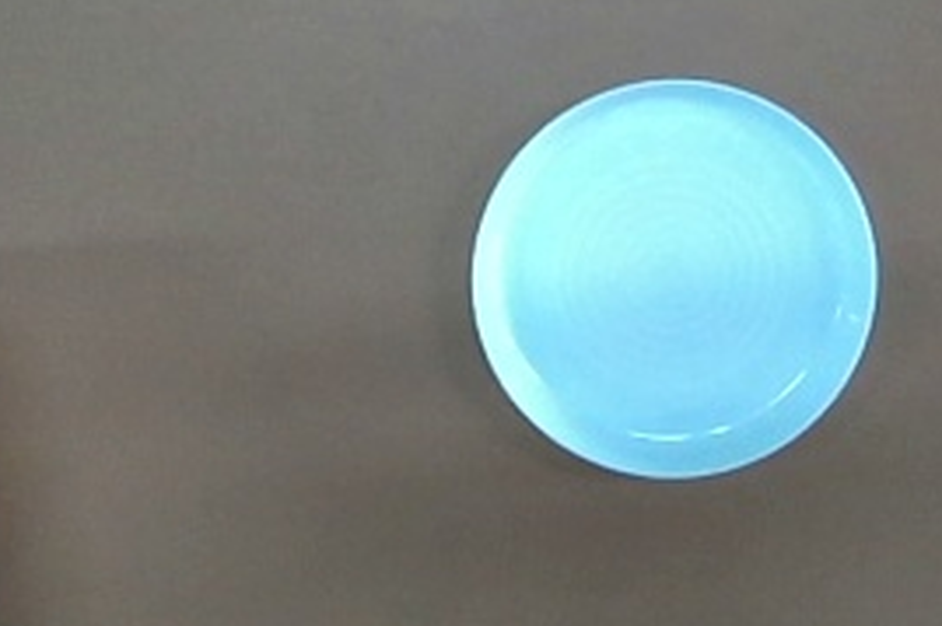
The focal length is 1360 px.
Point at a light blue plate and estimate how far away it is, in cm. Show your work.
Location: (674, 246)
Edges: (474, 279), (877, 279)
Size in pixels = 877 - 474 = 403 px
True size ~ 18.3 cm
Depth = focal length * true size / size in pixels = 1360 * 18.3 / 403 = 61.8 cm
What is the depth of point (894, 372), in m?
0.636
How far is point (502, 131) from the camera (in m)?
0.626
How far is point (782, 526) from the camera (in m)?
0.643
